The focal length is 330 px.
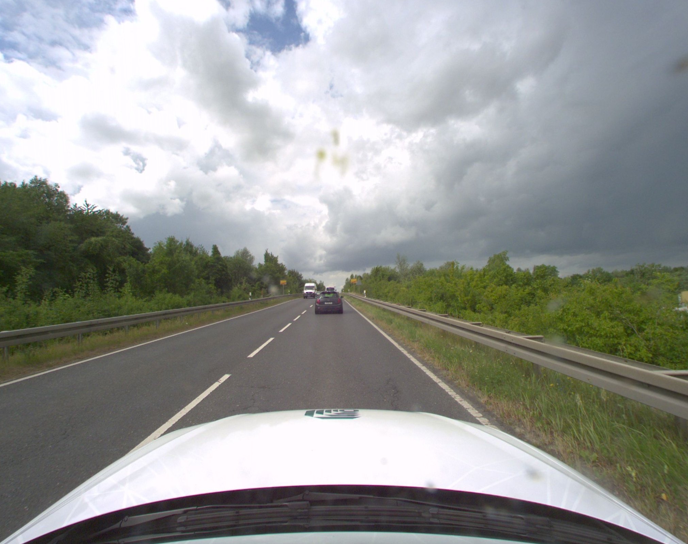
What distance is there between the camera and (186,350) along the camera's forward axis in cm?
818

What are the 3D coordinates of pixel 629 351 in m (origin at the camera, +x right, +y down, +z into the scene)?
(4.75, 1.32, 5.76)

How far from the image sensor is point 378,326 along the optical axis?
13.0m

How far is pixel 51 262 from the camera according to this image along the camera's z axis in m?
28.3

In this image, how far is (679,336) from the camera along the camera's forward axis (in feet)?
16.5

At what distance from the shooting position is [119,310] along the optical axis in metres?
13.3

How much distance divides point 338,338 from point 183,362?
4.55 metres

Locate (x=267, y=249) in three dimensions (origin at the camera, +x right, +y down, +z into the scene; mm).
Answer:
(-14985, -4143, 63497)

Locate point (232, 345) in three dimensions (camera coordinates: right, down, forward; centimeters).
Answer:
(-314, 202, 898)

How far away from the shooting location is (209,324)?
14348 mm

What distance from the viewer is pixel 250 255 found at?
7311cm

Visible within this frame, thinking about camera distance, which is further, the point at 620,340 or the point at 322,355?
the point at 322,355

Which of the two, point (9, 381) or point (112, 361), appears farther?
point (112, 361)

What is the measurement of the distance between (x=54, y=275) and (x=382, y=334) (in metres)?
31.3

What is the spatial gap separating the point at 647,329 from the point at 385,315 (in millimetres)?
10281

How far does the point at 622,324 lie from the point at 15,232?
3422cm

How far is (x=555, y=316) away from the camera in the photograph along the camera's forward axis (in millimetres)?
6926

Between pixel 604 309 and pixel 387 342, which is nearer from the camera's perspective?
pixel 604 309

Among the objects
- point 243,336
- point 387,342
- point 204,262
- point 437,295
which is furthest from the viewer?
point 204,262

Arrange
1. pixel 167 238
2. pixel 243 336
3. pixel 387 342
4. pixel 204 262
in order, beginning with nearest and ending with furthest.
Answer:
pixel 387 342 < pixel 243 336 < pixel 167 238 < pixel 204 262

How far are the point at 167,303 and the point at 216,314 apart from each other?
2.75 meters

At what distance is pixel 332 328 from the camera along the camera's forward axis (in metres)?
12.5

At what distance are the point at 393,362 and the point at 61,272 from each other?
33.9 m
